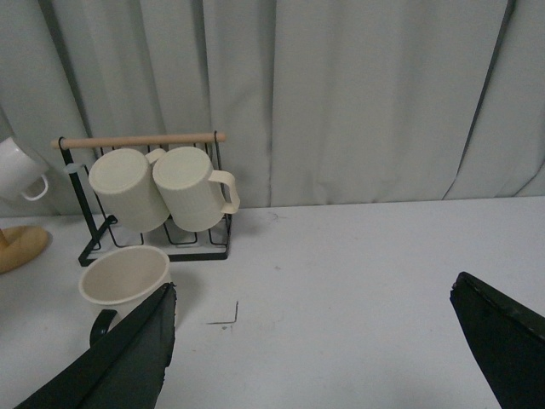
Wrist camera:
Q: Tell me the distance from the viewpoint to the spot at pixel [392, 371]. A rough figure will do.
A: 0.35 meters
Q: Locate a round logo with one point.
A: not visible
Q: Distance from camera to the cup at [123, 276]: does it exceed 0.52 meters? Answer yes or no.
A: no
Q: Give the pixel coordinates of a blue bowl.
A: can't see any blue bowl
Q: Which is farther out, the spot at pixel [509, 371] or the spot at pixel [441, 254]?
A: the spot at pixel [441, 254]
